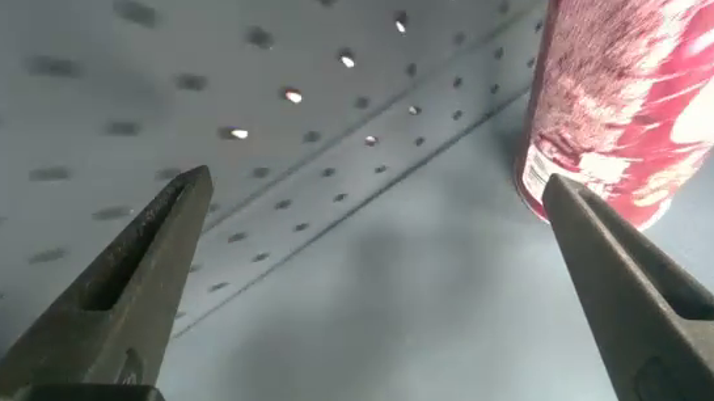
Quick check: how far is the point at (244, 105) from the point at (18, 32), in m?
0.062 metres
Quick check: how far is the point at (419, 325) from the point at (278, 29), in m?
0.141 metres
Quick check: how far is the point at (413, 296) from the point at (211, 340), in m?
0.104 metres
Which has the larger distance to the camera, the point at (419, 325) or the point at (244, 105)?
The point at (419, 325)
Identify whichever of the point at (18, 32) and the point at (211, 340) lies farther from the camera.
The point at (211, 340)
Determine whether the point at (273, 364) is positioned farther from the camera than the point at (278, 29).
Yes
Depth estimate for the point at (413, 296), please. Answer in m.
0.206 metres
